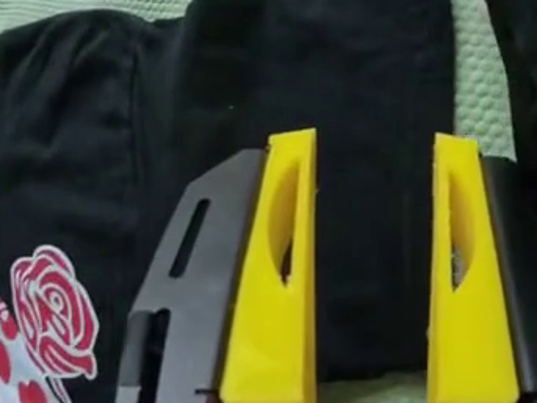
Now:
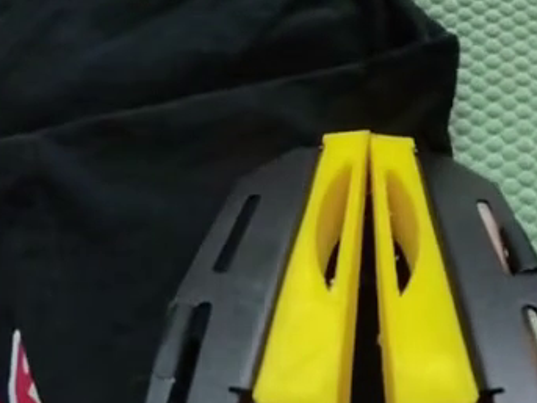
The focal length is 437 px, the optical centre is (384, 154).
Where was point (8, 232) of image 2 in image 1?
[1, 217]
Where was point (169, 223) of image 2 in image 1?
[54, 175]
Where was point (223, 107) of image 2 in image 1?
[64, 111]
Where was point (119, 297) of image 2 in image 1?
[43, 221]
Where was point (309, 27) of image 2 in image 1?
[88, 54]
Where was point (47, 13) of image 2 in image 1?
out of view
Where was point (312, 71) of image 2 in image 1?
[94, 74]
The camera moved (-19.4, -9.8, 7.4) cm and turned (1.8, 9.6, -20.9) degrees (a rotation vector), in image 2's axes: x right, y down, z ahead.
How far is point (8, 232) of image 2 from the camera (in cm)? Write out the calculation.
Same point in image 1: (1, 217)
Lens distortion: too large to triangulate
Estimated depth ≈ 14.5 cm
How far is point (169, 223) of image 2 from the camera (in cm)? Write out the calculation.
Same point in image 1: (54, 175)
Lens distortion: too large to triangulate
Estimated depth ≈ 15.1 cm
